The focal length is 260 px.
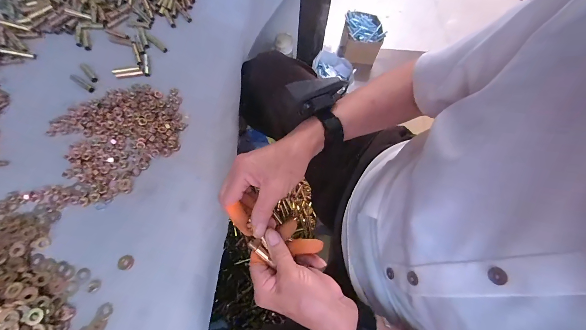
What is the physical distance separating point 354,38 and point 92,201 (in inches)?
40.29

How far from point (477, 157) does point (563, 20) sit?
10.3 cm

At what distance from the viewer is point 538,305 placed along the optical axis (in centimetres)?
18.1

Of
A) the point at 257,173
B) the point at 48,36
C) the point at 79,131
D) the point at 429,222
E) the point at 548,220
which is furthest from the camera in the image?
the point at 48,36

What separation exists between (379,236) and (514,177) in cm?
17.6

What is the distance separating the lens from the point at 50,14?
0.479 meters

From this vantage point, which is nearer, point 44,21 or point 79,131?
point 79,131

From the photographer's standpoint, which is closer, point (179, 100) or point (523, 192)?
point (523, 192)

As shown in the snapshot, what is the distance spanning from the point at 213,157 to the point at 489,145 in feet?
1.093

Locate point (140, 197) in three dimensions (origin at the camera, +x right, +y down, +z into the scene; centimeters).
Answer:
(-21.3, 4.5, 36.8)

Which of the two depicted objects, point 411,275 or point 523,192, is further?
point 411,275

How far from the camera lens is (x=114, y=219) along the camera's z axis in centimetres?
35.5

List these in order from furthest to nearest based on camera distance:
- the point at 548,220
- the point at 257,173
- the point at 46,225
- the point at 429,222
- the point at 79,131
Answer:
the point at 79,131, the point at 46,225, the point at 257,173, the point at 429,222, the point at 548,220

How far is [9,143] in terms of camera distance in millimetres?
399

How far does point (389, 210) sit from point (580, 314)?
0.600ft

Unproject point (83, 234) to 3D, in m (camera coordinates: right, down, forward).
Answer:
(-0.276, 0.092, 0.347)

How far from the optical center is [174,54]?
1.537 feet

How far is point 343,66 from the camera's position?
1032 mm

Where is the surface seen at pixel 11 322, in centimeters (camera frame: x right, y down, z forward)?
(-30.5, 17.1, 28.5)

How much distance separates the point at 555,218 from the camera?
0.584 ft

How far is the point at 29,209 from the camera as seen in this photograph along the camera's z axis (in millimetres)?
357

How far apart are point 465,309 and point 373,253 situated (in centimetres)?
13.6

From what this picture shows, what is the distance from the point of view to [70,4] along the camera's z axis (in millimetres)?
484
